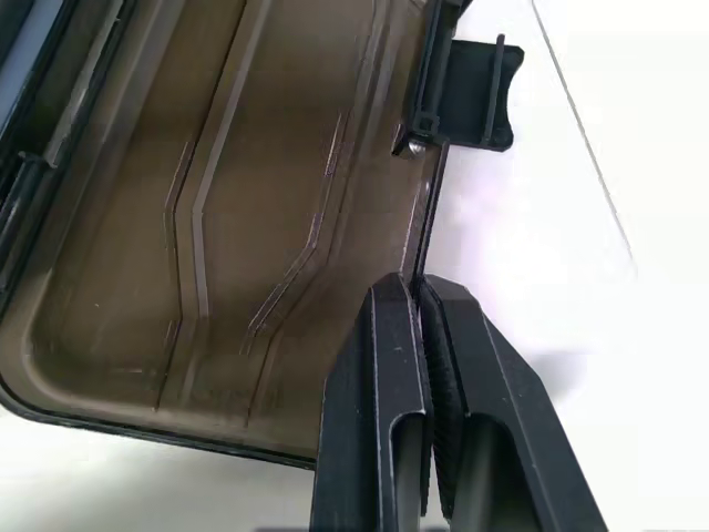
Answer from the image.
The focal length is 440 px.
Prompt: How far away does the open lid @ <232, 210> sit from the point where this was shot? (in inches) Use a full sentence.
Response: By my estimate, the open lid @ <232, 210> is 4.3 inches from the camera.

Prompt: Compute the norm of the vector from pixel <319, 182> to pixel <418, 252>. (in inches) Use a full sentence.
Response: A string stretched from pixel <319, 182> to pixel <418, 252> would measure 1.2 inches.

Prompt: Of the two, pixel <319, 182> and pixel <420, 472>, which is closest to the camera? Use a full sentence.
Response: Measured from the camera, the closer of pixel <319, 182> and pixel <420, 472> is pixel <420, 472>.

Prompt: Do you think pixel <418, 252> or pixel <530, 406> is closer to the camera? Use a full sentence.
Response: Comparing pixel <418, 252> with pixel <530, 406>, the nearer to the camera is pixel <530, 406>.

Prompt: Does pixel <283, 161> lie beyond 10 inches of the camera?
Response: Nope

Prompt: What's the range from the camera to pixel <315, 278>? (in inches) Use a full sentence.
Response: Pixel <315, 278> lies at roughly 4.3 inches from the camera.

